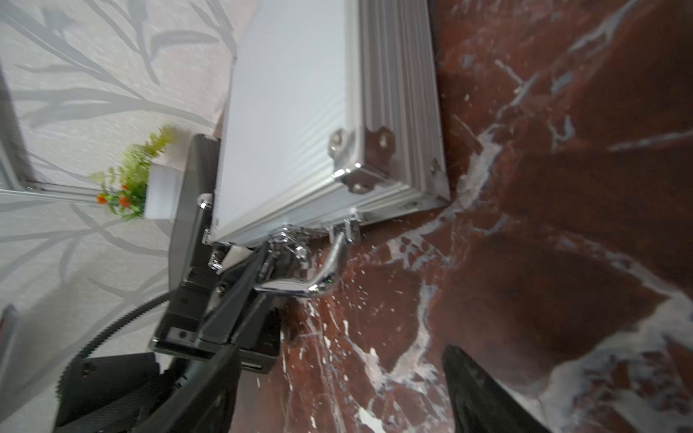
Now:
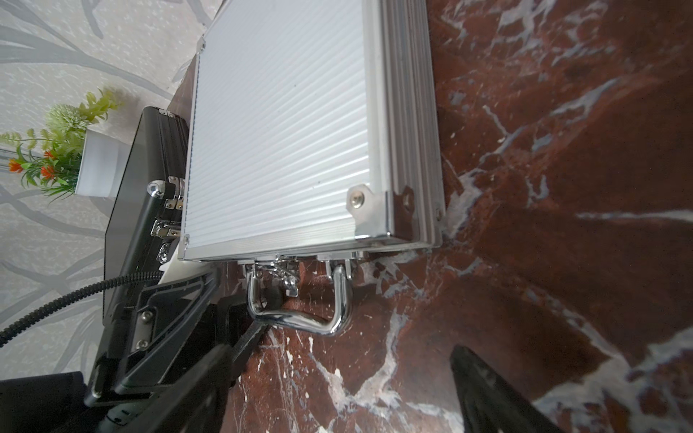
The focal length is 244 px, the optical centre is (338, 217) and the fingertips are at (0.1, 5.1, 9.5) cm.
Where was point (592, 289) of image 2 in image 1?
[637, 224]
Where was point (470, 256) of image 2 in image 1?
[496, 213]
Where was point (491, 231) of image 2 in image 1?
[515, 184]
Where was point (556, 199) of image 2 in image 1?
[584, 136]
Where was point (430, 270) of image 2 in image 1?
[455, 236]
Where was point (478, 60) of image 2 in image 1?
[485, 18]
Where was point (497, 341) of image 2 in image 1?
[533, 298]
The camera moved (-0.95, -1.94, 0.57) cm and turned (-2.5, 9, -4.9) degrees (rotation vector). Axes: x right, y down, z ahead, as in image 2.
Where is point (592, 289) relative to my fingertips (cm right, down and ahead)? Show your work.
In image 1: (637, 224)
Lens distortion: small, but non-square pixels can throw off triangulation
Depth ≈ 9.4 cm
Right of the camera ≈ 9.9 cm
Down from the camera ≈ 2.6 cm
Offset = (right, down, depth) - fingertips = (9.9, 2.6, 9.4) - (0.1, 5.1, 9.5) = (9.8, -2.5, -0.1) cm
Is that point where the fingertips would close? no
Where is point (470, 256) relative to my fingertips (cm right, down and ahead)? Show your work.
In image 1: (496, 213)
Lens distortion: small, but non-square pixels can throw off triangulation
Depth ≈ 12.3 cm
Right of the camera ≈ 6.7 cm
Down from the camera ≈ 1.8 cm
Offset = (right, down, depth) - fingertips = (6.7, 1.8, 12.3) - (0.1, 5.1, 9.5) = (6.6, -3.3, 2.8) cm
Is that point where the fingertips would close? no
